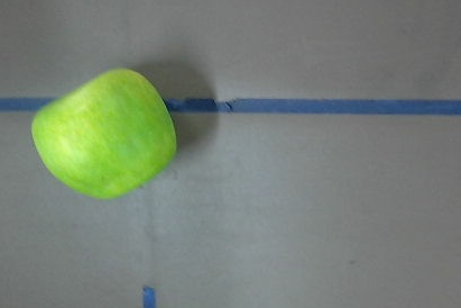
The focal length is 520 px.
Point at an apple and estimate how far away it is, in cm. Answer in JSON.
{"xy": [104, 138], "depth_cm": 29.7}
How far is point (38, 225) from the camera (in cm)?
39.9
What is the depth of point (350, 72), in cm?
34.3
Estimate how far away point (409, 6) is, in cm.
33.0
